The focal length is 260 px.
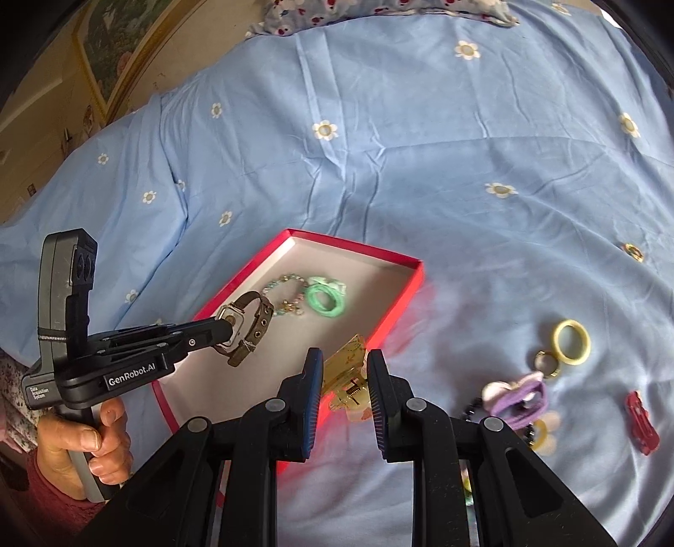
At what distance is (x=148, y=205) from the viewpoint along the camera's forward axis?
62.0cm

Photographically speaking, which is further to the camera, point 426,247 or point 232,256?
point 232,256

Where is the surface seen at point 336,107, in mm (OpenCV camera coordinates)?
(-11, -347, 407)

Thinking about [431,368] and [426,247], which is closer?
[431,368]

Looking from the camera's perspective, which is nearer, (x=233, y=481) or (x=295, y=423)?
(x=233, y=481)

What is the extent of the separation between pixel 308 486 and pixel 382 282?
207 mm

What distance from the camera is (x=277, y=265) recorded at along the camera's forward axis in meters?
0.356

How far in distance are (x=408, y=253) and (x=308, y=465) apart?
0.242 m

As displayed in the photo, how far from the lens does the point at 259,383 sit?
236mm

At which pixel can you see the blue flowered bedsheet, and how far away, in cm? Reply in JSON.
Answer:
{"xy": [421, 147], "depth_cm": 38.1}

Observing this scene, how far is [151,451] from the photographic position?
0.222 metres

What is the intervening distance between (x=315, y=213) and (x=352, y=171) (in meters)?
0.105

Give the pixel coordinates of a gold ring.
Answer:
[546,364]

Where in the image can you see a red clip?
[640, 420]

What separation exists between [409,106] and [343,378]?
0.457 meters

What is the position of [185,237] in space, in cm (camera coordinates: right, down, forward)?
(-46.2, -15.3, 65.4)

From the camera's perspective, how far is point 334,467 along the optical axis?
0.519 feet

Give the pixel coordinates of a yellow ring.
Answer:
(570, 341)

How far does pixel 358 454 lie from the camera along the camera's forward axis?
0.160 metres

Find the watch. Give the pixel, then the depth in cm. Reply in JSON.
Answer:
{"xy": [236, 322], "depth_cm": 20.0}

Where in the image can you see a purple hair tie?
(522, 396)

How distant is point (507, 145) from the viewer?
30.3 cm

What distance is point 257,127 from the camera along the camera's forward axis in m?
0.469
